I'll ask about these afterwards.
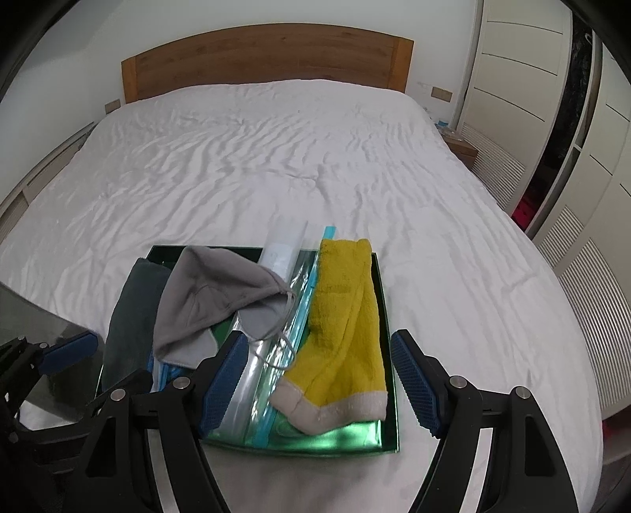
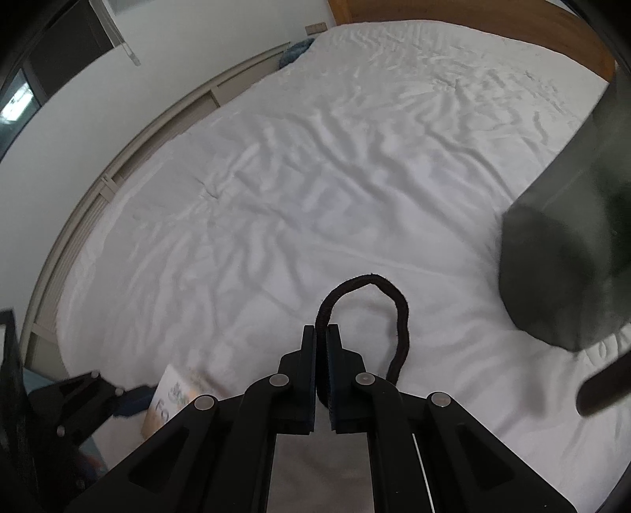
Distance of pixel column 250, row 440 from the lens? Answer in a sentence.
It's 0.051 m away.

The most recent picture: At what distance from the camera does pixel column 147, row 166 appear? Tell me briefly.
0.476 m or so.

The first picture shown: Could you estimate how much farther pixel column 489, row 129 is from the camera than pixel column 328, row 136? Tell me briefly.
0.450 m.

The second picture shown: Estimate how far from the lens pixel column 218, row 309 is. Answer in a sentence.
It's about 0.195 m away.

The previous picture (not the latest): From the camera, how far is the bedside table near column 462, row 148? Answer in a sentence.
It's about 1.082 m away.

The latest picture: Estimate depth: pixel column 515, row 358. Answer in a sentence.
It's roughly 0.106 m from the lens.

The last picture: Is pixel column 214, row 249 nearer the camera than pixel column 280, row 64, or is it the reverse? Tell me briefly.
Pixel column 214, row 249.

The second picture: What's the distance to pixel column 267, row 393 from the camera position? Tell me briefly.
Close to 0.073 m.

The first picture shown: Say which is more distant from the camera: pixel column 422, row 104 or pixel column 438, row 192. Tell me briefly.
Looks like pixel column 422, row 104.

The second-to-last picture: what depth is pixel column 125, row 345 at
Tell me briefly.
Depth: 0.149 m.

